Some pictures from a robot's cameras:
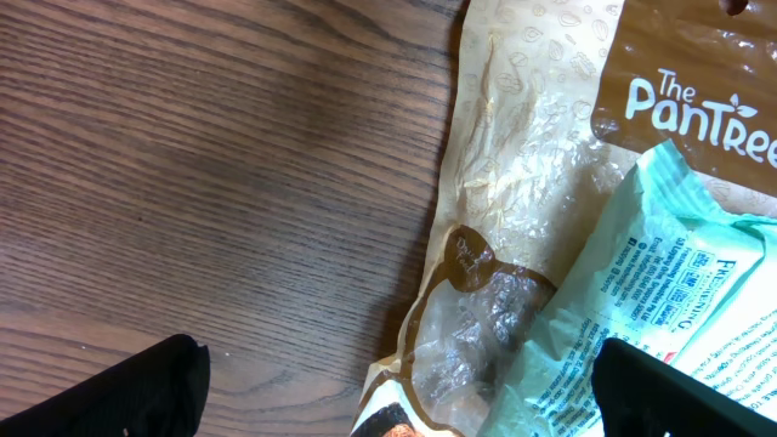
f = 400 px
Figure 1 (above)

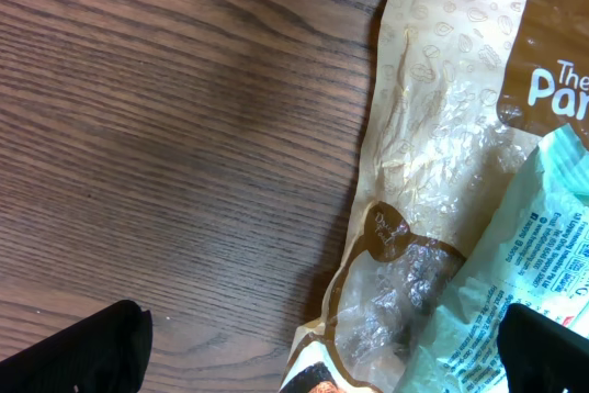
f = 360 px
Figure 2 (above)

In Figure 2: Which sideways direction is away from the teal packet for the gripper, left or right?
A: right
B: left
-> B
